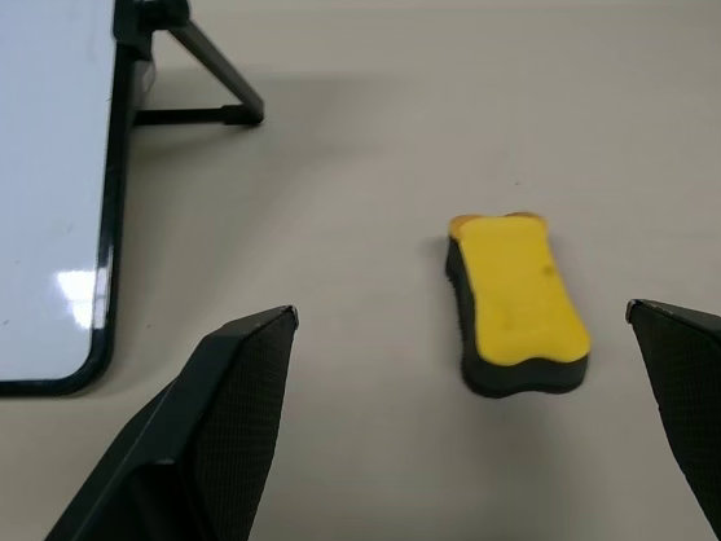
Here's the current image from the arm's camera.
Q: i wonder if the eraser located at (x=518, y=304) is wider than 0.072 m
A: no
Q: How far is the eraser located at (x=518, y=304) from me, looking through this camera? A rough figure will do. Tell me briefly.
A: Estimated at 0.16 m.
